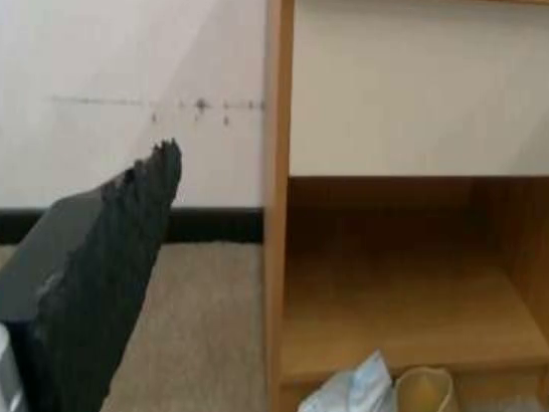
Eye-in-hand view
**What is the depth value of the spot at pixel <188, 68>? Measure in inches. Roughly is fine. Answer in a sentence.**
Seen from the camera, the spot at pixel <188, 68> lies at a depth of 31 inches.

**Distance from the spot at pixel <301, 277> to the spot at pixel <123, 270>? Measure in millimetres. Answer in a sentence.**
Measured in 3D, the distance from the spot at pixel <123, 270> to the spot at pixel <301, 277> is 671 millimetres.

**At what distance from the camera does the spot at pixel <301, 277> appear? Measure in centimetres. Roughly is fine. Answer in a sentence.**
The z-distance from the camera to the spot at pixel <301, 277> is 76 centimetres.

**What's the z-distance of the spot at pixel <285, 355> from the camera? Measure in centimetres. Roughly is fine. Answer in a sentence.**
The spot at pixel <285, 355> has a depth from the camera of 65 centimetres.

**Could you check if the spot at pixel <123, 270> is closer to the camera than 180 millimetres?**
yes

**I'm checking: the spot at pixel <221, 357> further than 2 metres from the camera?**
no

